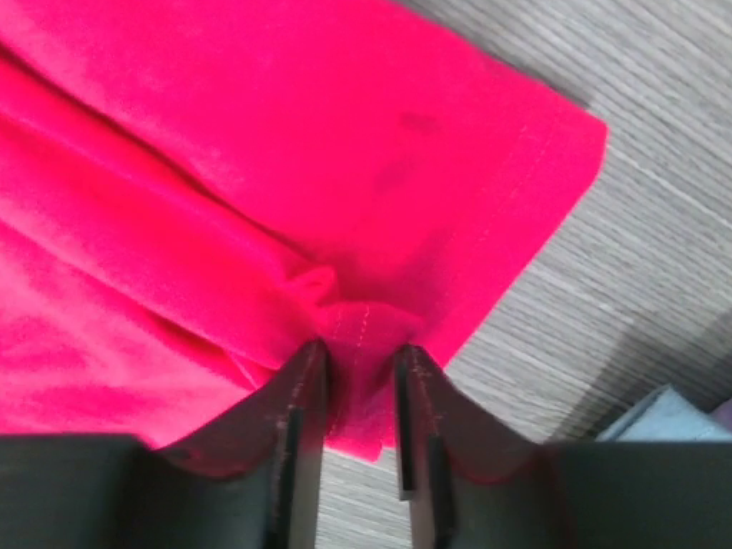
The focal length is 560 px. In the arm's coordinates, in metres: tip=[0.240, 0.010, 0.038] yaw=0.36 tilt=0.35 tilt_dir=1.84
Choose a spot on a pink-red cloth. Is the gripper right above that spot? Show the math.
Pink-red cloth: pixel (202, 157)
Where the gripper would land: (363, 346)
Gap right in the picture ~ -0.041 m
Gap up in the picture ~ 0.047 m
Picture right, in the arm's axes = (cos(yaw), sin(yaw)) = (cos(0.36), sin(0.36)) = (0.936, 0.352)
Picture up, in the arm's axes = (-sin(yaw), cos(yaw)) = (-0.352, 0.936)
Move = gap right * picture right + gap up * picture up = -0.041 * (0.936, 0.352) + 0.047 * (-0.352, 0.936) = (-0.055, 0.030) m
Goal = tip + move = (0.240, 0.010) + (-0.055, 0.030) = (0.185, 0.040) m
Distance to move = sqrt((-0.055)**2 + 0.030**2) = 0.063 m
Lined up (within 0.02 m)? 0.063 >= 0.02, so no
